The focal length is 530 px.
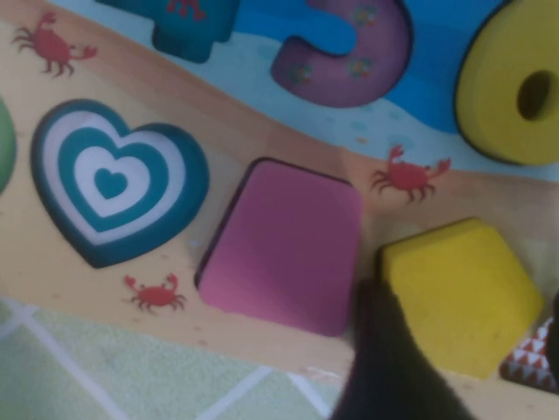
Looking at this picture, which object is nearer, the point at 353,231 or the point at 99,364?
the point at 353,231

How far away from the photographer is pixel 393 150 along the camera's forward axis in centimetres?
12.0

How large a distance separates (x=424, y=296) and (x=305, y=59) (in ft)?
0.189

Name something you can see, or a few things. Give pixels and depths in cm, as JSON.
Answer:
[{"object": "yellow pentagon", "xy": [458, 292], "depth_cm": 11.6}]

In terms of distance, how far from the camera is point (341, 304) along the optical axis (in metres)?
0.113

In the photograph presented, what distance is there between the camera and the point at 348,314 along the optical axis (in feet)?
0.379

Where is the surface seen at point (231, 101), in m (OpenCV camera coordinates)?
(-0.009, -0.026, 0.118)

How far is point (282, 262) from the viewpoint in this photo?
113 mm

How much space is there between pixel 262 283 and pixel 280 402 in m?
0.046

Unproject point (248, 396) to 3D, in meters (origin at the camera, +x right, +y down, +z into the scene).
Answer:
(-0.006, 0.048, 0.140)

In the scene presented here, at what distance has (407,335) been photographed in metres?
0.088

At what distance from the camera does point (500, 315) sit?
4.60 inches

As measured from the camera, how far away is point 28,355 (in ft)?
0.452

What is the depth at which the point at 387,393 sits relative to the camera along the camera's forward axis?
71 millimetres

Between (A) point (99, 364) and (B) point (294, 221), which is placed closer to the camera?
(B) point (294, 221)

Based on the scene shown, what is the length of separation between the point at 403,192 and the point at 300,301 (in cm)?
3.5
